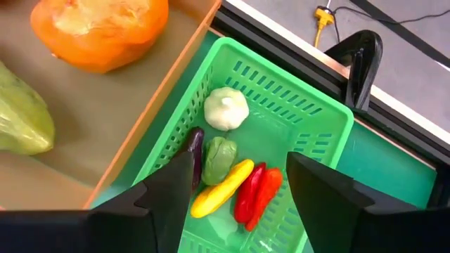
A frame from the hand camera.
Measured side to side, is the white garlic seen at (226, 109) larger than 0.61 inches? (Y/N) Y
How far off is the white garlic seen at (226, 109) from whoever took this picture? approx. 17.8 centimetres
